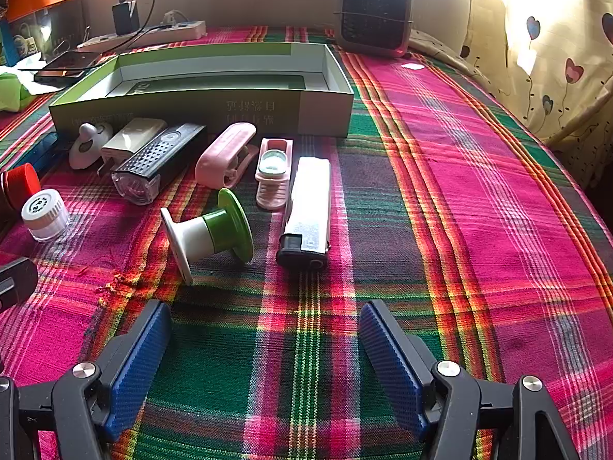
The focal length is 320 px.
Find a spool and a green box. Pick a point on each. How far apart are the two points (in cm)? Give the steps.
Spool: at (223, 230), depth ≈ 12.6 cm
Green box: at (234, 75), depth ≈ 31.4 cm
Difference across the image ≈ 16.1 cm
Depth difference = 31.4 - 12.6 = 18.8 cm
Straight-line distance = √(difference across the image² + depth difference²) = √(16.1² + 18.8²) = 24.8 cm
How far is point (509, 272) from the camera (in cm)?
13.2
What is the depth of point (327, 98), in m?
0.201
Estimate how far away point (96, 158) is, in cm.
19.2
